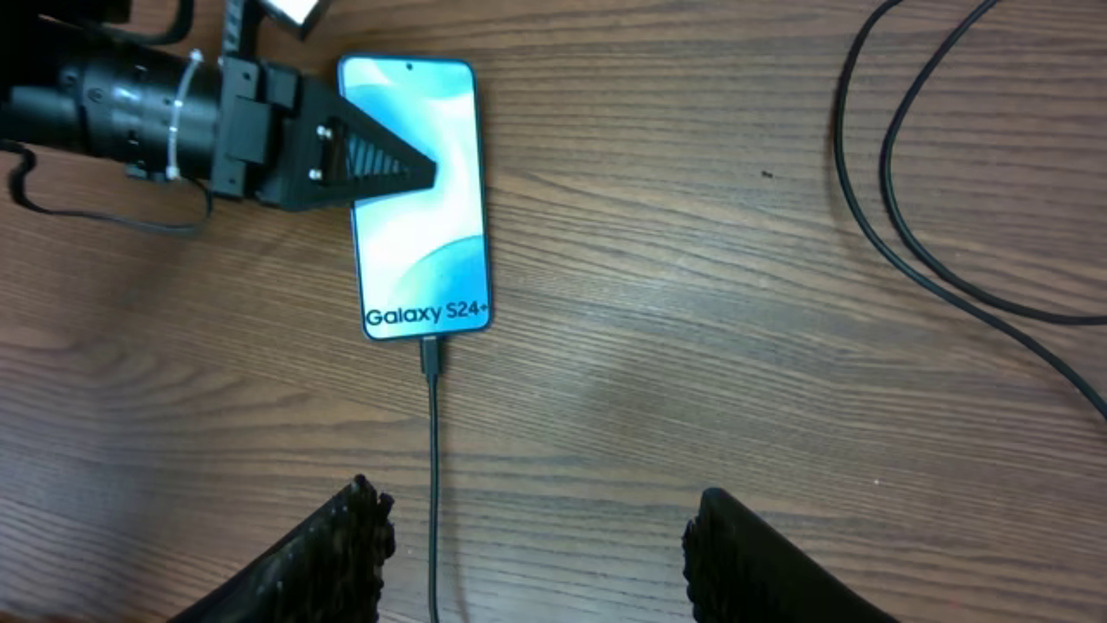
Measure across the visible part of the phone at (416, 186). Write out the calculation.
Actual size ≈ 15.6 cm
Edge pixels: (405, 58), (429, 334)
Size in pixels = √((429 − 405)² + (334 − 58)²) = 277 px
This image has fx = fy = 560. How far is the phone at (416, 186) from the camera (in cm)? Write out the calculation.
Distance = focal length × actual size / size in pixels = 560 × 15.6 / 277 = 31.5 cm
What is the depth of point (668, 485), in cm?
32.5
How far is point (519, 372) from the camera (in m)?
0.342
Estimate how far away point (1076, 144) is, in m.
0.304
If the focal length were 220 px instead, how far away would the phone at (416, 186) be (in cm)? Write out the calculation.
Distance = focal length × actual size / size in pixels = 220 × 15.6 / 277 = 12.4 cm
